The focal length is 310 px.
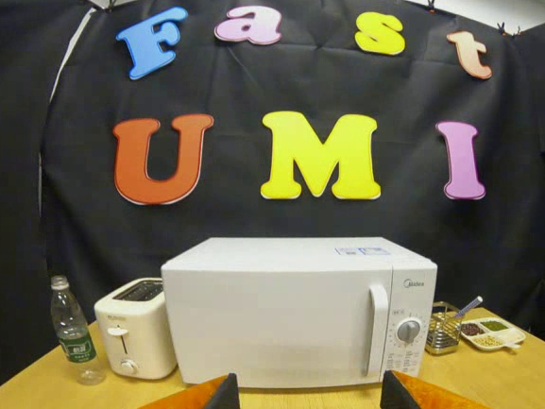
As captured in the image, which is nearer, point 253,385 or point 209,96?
point 253,385

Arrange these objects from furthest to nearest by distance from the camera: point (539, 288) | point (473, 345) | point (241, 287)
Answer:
1. point (539, 288)
2. point (473, 345)
3. point (241, 287)

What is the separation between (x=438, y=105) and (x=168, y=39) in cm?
93.7

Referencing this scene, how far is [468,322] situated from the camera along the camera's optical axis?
55.5 cm

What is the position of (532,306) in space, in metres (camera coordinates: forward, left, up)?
(0.765, -0.982, -0.407)

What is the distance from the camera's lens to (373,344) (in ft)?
1.186

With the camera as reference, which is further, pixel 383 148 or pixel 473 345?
pixel 383 148

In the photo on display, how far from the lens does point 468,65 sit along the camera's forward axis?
2.764 feet

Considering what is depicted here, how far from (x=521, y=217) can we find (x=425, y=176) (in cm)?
42.8

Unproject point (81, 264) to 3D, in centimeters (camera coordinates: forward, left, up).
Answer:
(79.0, 60.4, -18.2)

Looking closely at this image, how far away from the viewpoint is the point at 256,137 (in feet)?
2.762

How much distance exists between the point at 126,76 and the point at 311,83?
0.603 meters

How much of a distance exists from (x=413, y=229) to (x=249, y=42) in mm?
846

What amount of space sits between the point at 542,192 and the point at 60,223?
1.650 metres

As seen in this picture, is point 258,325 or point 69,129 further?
point 69,129

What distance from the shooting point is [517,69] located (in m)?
0.814

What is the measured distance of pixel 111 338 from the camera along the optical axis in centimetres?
40.2

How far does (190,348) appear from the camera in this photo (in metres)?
0.385

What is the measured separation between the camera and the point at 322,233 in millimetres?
822

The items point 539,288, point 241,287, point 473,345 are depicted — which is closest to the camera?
point 241,287

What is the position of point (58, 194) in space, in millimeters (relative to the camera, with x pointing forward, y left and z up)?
(764, 668, 65)

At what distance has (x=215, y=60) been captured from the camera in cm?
85.3

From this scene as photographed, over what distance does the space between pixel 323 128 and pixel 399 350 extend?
691mm
